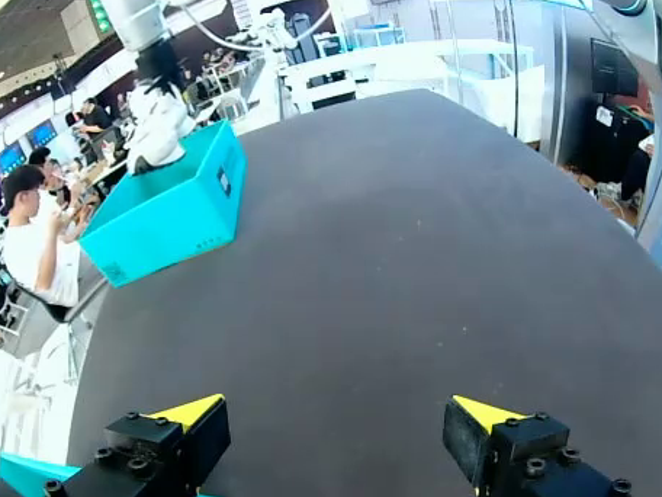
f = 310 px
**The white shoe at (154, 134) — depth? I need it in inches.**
Around 19.1 in

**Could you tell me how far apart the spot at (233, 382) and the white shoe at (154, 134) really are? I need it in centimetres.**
Around 46.6 cm

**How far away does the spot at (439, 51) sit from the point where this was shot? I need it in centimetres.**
Around 172.3 cm

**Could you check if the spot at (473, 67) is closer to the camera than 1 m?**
No

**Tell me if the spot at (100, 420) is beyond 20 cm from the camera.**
Yes

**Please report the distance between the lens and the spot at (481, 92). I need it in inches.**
Around 71.4 in

